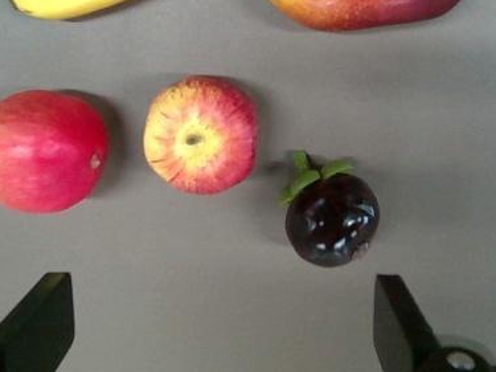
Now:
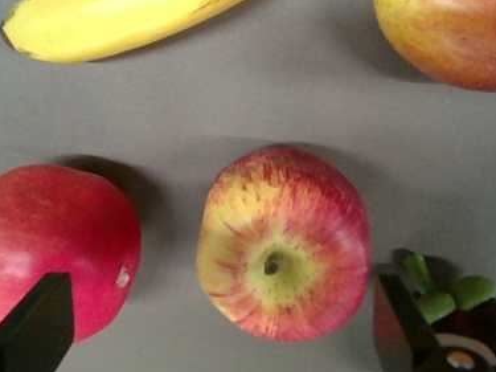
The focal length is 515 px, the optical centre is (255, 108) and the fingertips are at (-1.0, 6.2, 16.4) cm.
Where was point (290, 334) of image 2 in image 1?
[204, 186]
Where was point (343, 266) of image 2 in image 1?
[236, 137]
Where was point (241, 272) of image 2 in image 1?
[171, 143]
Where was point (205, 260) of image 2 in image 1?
[148, 137]
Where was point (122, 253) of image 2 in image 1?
[94, 145]
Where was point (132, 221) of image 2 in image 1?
[101, 126]
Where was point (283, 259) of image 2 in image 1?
[199, 137]
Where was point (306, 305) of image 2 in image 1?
[213, 165]
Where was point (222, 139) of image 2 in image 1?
[163, 74]
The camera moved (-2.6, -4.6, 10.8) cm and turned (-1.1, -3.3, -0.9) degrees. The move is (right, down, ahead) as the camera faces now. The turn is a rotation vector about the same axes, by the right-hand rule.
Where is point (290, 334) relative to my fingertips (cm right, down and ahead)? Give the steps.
In image 1: (204, 186)
Lens distortion: small
Without the rotation = (204, 186) rotated by (1.1, 3.3, 0.9) degrees = (233, 175)
Parallax in y = 175 - 334 = -159 px
Pixels from centre = 175 - 108 = 67 px
Depth = (focal length * move down - pixels from centre * move ahead) / parallax = (515 * (-4.6) - 67 * 10.8) / (-159) = (-2369 - 723.6) / (-159) = -3092.6 / (-159) = 19.5 cm
Right of the camera = (x - centre x) * depth / focal length = (290 - 255) * 19.5 / 515 = 1.3 cm
Down from the camera = (y - centre y) * depth / focal length = (334 - 108) * 19.5 / 515 = 8.6 cm
Offset = (right, down, depth) - fingertips = (1.3, 8.6, 19.5) - (-1.0, 6.2, 16.4) = (2.3, 2.4, 3.1) cm
Would the fingertips close on that exact spot? no
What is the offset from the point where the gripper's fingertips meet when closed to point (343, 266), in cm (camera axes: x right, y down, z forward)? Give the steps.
In image 1: (236, 137)
Lens distortion: small
Without the rotation = (236, 137) rotated by (1.1, 3.3, 0.9) degrees = (265, 127)
Parallax in y = 127 - 266 = -139 px
Pixels from centre = 127 - 108 = 19 px
Depth = (focal length * move down - pixels from centre * move ahead) / parallax = (515 * (-4.6) - 19 * 10.8) / (-139) = (-2369 - 205.2) / (-139) = -2574.2 / (-139) = 18.5 cm
Right of the camera = (x - centre x) * depth / focal length = (343 - 255) * 18.5 / 515 = 3.2 cm
Down from the camera = (y - centre y) * depth / focal length = (266 - 108) * 18.5 / 515 = 5.7 cm
Offset = (right, down, depth) - fingertips = (3.2, 5.7, 18.5) - (-1.0, 6.2, 16.4) = (4.2, -0.5, 2.1) cm
Would the fingertips close on that exact spot? no
